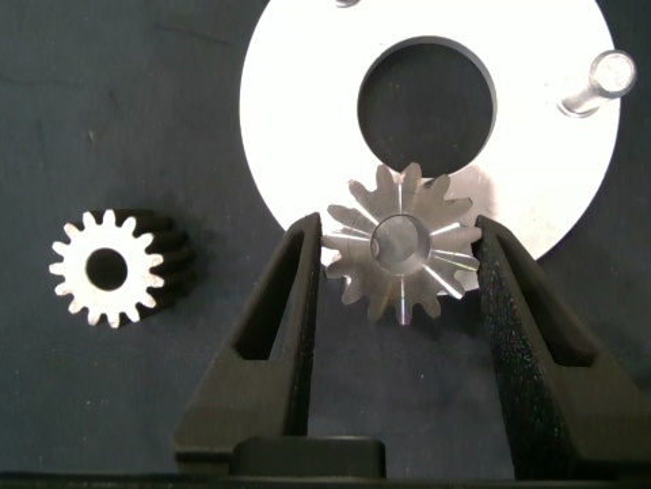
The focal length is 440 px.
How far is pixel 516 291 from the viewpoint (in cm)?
9.1

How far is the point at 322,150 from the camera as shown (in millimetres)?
162

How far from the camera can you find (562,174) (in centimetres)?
15.3

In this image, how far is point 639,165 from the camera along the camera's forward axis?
0.514ft

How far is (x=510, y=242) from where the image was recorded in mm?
103

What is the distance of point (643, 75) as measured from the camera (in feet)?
0.503

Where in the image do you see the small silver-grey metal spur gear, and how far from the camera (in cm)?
[399,245], 11.8 cm

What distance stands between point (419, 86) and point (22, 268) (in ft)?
0.578

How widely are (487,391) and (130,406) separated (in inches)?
5.84

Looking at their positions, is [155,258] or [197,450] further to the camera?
[155,258]

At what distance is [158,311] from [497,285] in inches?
5.01

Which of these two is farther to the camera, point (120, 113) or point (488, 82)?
point (120, 113)

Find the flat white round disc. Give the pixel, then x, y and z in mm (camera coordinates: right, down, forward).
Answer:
(305, 94), at (-7, -55, 161)

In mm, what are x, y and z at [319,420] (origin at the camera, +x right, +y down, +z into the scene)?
(-2, 73, 183)

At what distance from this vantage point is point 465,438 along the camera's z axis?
176 mm

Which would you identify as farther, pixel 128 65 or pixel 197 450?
pixel 128 65

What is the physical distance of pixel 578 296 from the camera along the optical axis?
0.165m

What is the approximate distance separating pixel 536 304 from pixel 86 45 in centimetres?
18.6

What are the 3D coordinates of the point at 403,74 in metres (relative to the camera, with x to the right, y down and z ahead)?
(0.029, -0.064, 0.162)
